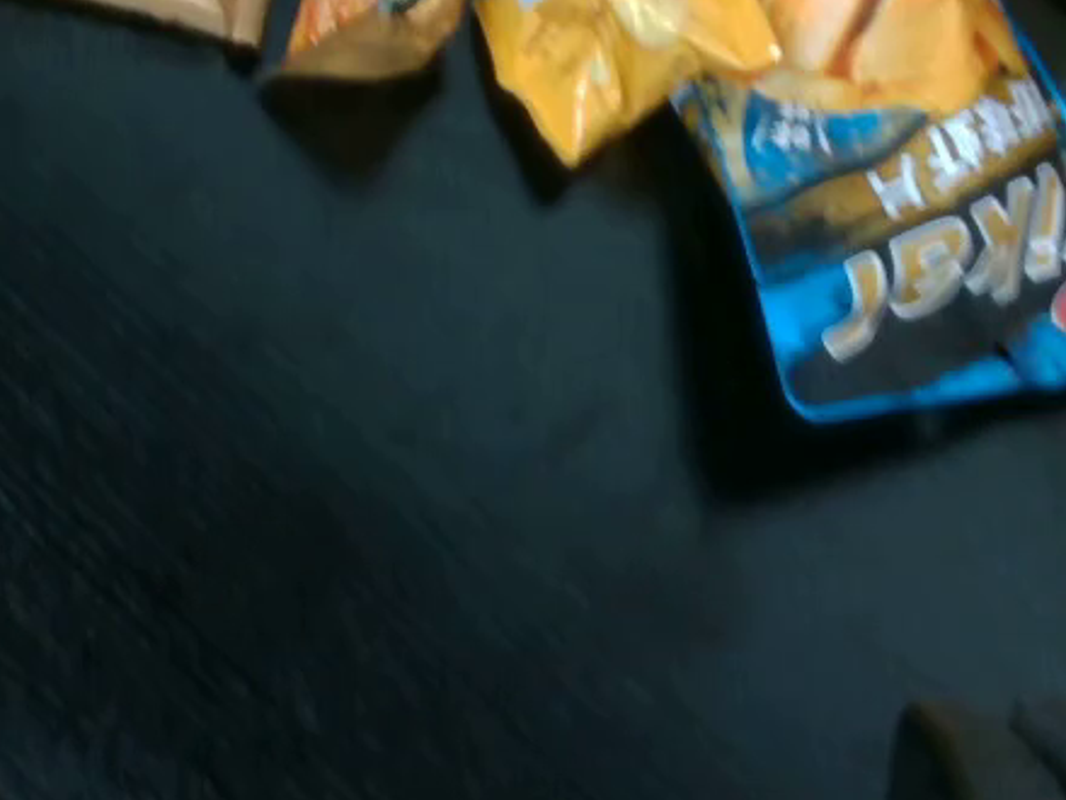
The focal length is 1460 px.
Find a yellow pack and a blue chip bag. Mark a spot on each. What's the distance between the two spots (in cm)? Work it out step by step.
Yellow pack: at (645, 6), depth: about 44.7 cm
Blue chip bag: at (946, 248), depth: about 42.1 cm
Gap across the image: about 11.2 cm
Depth gap = 44.7 - 42.1 = 2.6 cm
Distance = sqrt(gap across the image^2 + depth gap^2) = sqrt(11.2^2 + 2.6^2) = 11.5 cm
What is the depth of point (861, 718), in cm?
40.8
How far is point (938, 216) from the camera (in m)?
0.42
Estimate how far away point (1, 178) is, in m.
0.44
